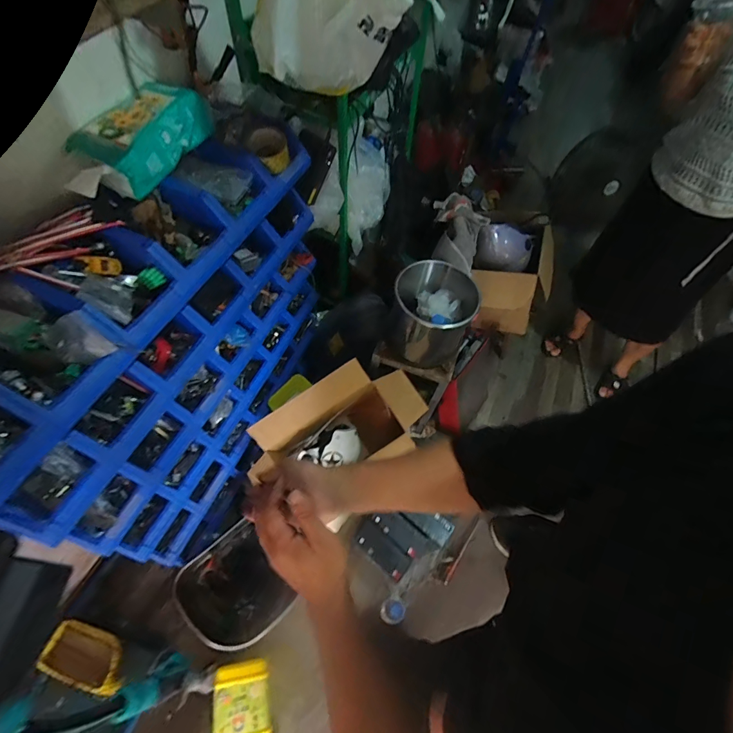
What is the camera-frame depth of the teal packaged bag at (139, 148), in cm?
74.5
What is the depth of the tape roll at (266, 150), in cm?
87.2
